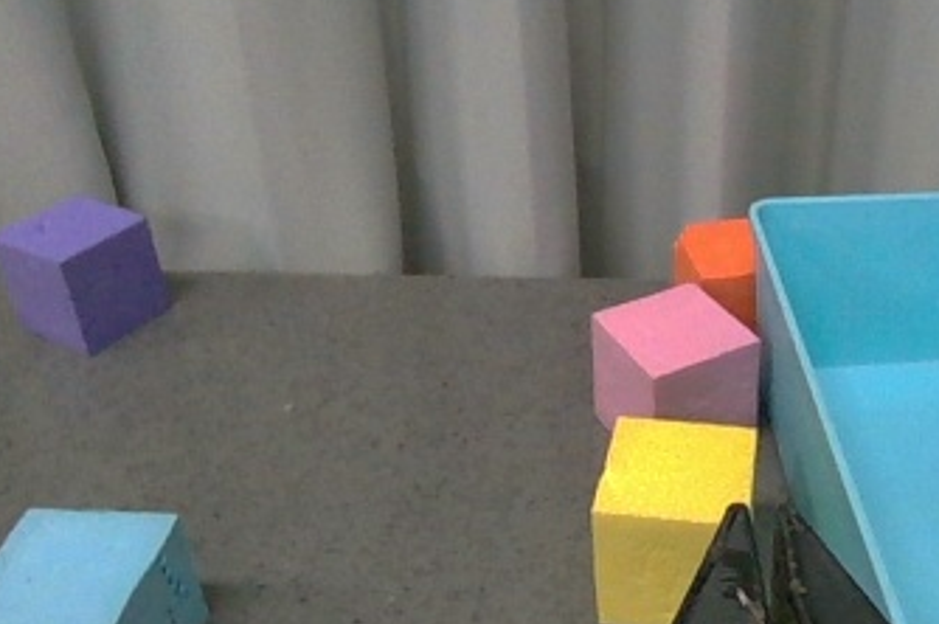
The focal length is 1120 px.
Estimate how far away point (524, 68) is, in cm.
63.4
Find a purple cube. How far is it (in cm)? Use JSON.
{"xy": [80, 262], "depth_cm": 60.8}
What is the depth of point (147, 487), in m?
0.53
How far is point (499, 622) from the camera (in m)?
0.46
